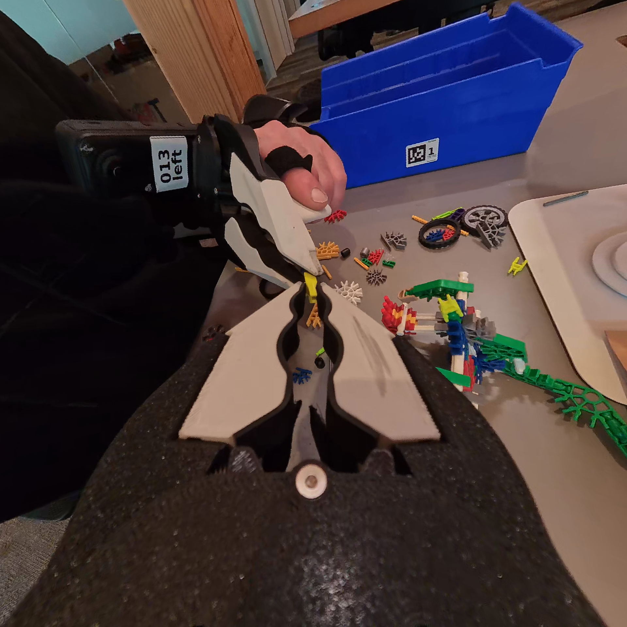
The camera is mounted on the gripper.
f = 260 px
I'd like to know which is nearer the camera: the point at column 110, row 52 or the point at column 479, row 428.

The point at column 479, row 428.

From where this photo was taken, how far away is the point at column 548, row 147?

Approx. 337 millimetres.

Give me the depth of the point at column 606, row 547.

Approx. 148 millimetres.

